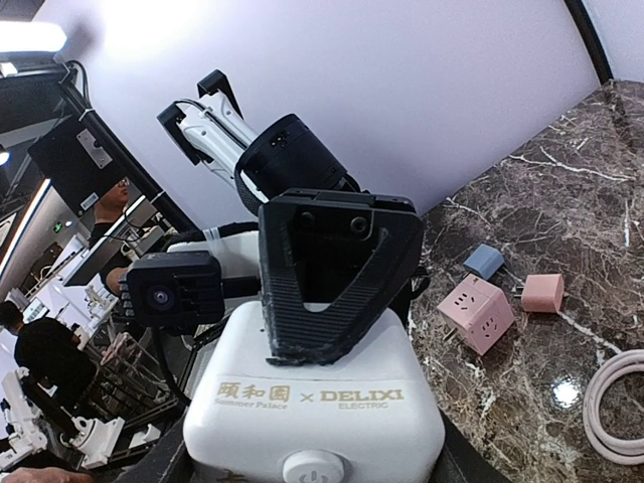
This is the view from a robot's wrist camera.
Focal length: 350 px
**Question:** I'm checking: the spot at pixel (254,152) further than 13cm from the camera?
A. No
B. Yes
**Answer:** B

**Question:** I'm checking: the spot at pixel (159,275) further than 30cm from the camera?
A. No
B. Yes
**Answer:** A

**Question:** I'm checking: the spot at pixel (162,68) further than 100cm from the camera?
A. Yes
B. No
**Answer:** B

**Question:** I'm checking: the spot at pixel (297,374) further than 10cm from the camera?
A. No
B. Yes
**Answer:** A

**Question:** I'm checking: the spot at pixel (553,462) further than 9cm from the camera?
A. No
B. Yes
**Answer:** B

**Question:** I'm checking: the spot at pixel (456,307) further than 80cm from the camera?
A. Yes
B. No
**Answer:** B

